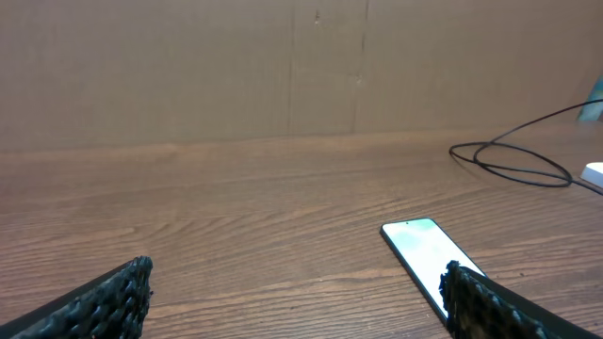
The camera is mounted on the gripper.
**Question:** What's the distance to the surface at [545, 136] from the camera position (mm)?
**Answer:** About 715mm.

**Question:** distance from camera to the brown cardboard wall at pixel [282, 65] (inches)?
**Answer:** Roughly 23in.

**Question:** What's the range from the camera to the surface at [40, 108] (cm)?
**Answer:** Estimated at 50cm.

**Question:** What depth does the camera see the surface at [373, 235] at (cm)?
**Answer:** 38cm or so.

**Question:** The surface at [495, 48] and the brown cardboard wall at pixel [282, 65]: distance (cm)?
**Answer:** Straight line: 49cm.

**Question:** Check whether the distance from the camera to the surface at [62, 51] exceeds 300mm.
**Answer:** Yes

